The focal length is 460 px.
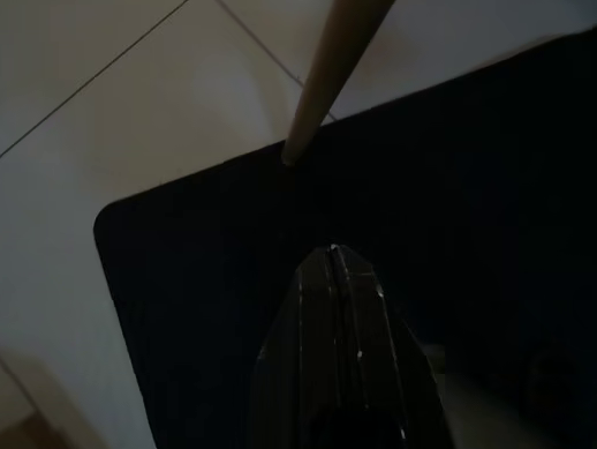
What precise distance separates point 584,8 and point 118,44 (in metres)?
0.77

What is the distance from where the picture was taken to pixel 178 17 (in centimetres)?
68.8

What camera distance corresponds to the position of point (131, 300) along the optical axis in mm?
618

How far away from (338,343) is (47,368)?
2.097 ft

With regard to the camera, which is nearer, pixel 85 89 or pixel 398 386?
pixel 398 386

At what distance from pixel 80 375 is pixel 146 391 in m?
0.09

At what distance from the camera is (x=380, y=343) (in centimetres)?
7.6

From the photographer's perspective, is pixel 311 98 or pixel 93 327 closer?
pixel 311 98

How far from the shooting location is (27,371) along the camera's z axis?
1.958 feet

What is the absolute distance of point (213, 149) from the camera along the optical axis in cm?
64.7

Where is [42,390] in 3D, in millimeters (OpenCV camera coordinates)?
(-328, 212, 593)

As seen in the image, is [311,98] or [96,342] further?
[96,342]

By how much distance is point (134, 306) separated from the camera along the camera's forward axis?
617 mm

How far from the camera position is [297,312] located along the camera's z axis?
0.08m

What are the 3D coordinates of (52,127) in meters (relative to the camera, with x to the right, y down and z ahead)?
(-0.359, -0.142, 0.667)

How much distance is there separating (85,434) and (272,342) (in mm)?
610

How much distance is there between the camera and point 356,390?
69mm

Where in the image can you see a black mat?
[505,186]
